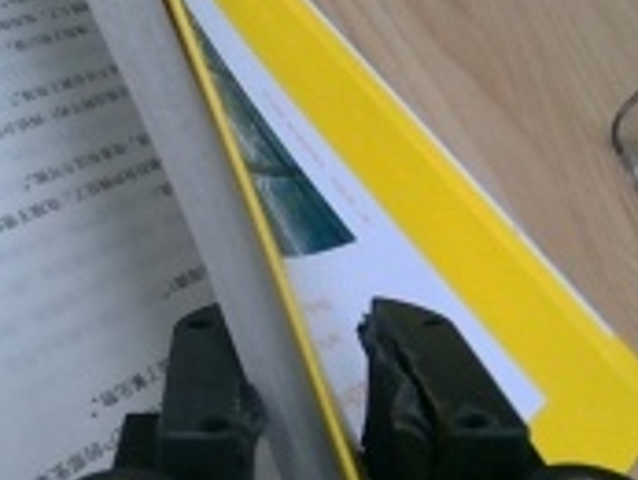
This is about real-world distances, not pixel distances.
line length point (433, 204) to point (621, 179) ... 81mm
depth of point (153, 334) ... 153mm
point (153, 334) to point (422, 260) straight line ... 70mm
